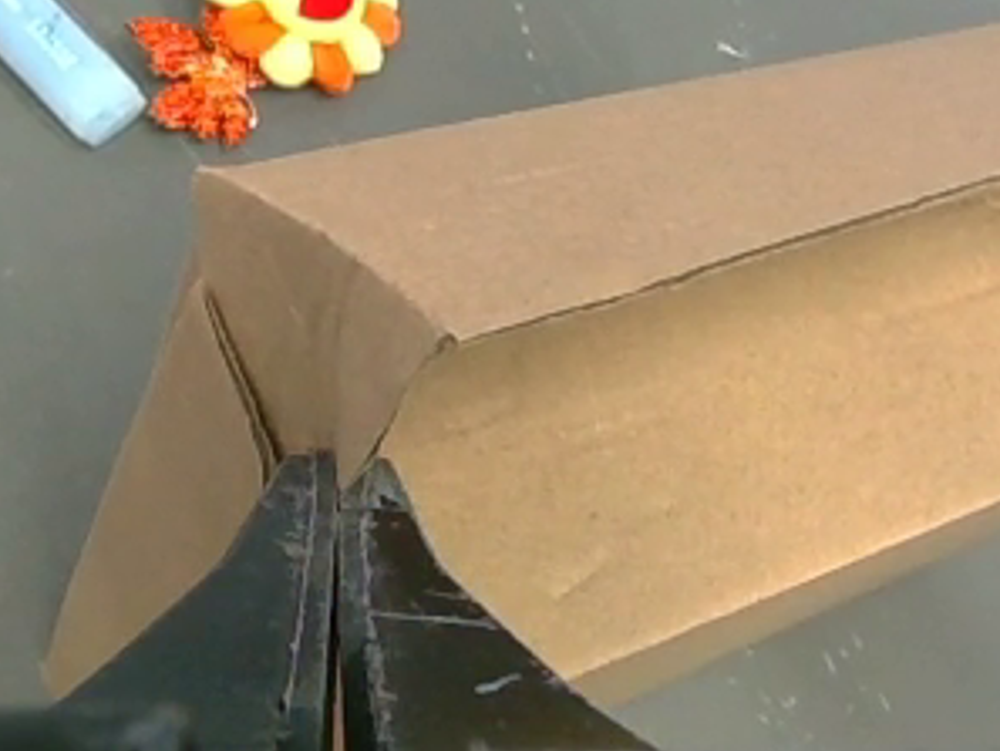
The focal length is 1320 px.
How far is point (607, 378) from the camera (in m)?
0.188
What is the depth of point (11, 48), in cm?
36.8
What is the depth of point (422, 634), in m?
0.094
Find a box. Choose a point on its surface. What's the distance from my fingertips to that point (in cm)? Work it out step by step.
Where the fingertips would meet: pixel (338, 492), depth ≈ 14.9 cm
Box: pixel (705, 351), depth ≈ 19.4 cm
Ahead = object depth - fingertip depth = 19.4 - 14.9 = 4.5 cm
Right of the fingertips ≈ 5.4 cm
Down from the fingertips ≈ -1.5 cm
Straight-line distance = sqrt(ahead^2 + right^2 + down^2) = sqrt(4.5^2 + 5.4^2 + (-1.5)^2) = 7.2 cm
